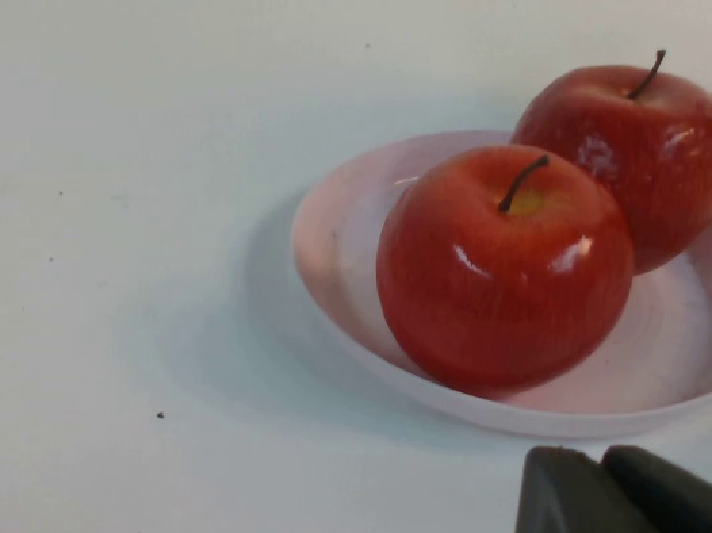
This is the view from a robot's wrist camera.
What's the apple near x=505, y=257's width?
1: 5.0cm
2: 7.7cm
2: 7.7cm
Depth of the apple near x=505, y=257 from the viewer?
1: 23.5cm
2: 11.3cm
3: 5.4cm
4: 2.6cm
1: 23.5cm
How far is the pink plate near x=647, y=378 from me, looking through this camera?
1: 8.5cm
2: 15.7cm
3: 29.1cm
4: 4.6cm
3: 29.1cm
